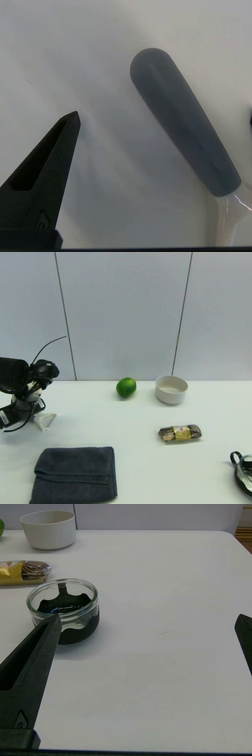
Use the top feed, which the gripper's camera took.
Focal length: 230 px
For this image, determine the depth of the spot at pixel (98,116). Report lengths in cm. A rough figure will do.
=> around 14 cm
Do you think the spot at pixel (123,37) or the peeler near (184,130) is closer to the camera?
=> the peeler near (184,130)
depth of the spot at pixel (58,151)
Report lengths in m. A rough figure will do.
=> around 0.09 m
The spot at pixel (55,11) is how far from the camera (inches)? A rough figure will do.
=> around 6 in
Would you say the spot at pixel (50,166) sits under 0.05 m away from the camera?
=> no
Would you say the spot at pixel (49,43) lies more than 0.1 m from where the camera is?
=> yes
